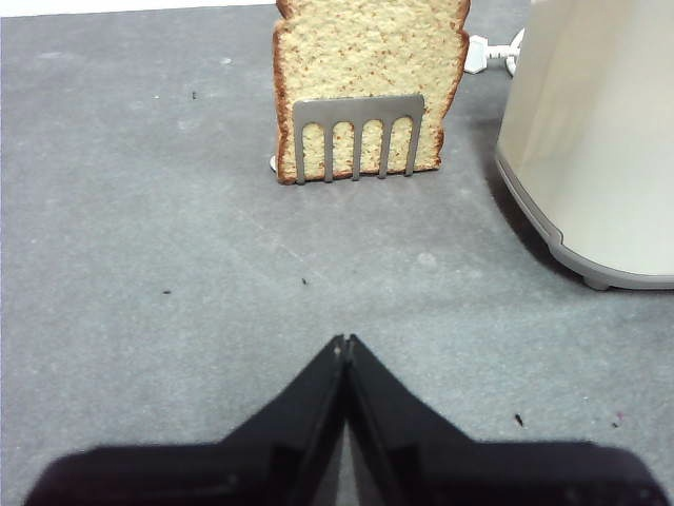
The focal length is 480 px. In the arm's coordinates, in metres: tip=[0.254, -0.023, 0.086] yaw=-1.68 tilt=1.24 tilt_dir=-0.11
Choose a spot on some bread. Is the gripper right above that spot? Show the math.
Bread: pixel (338, 47)
Going straight down, the gripper lands at: (344, 479)
Gap right in the picture ≈ -0.002 m
Gap up in the picture ≈ 0.187 m
Picture right, in the arm's axes = (cos(yaw), sin(yaw)) = (cos(-1.68), sin(-1.68)) = (-0.109, -0.994)
Picture up, in the arm's axes = (-sin(yaw), cos(yaw)) = (0.994, -0.109)
Move = gap right · picture right + gap up · picture up = -0.002 · (-0.109, -0.994) + 0.187 · (0.994, -0.109) = (0.186, -0.018) m
New position = tip + move = (0.254, -0.023) + (0.186, -0.018) = (0.440, -0.041) m
Length of the move = √(0.186² + (-0.018)²) = 0.187 m
Lined up (within 0.02 m)? 0.187 ≥ 0.02, so no
